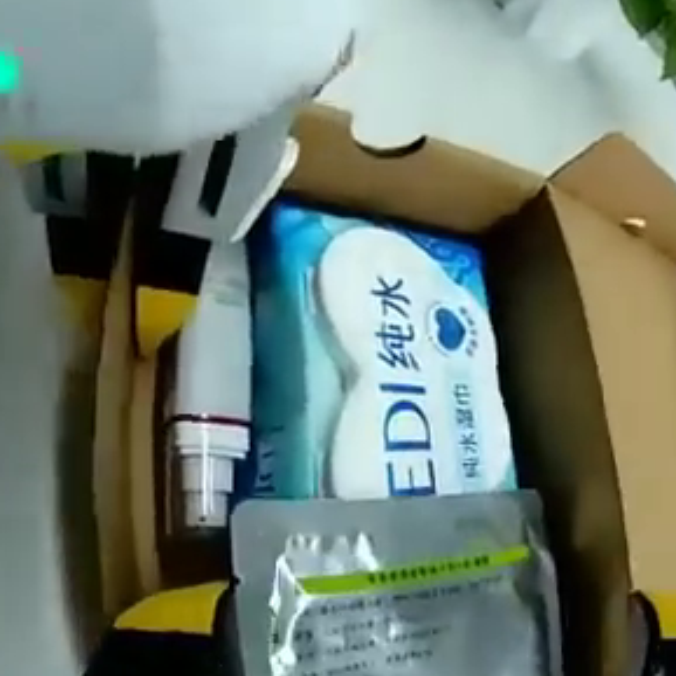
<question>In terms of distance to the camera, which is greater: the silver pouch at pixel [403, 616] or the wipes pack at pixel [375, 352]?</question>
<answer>the wipes pack</answer>
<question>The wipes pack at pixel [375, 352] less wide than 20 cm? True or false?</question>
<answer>true</answer>
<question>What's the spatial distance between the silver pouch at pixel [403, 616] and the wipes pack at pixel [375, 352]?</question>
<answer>8.2 cm</answer>
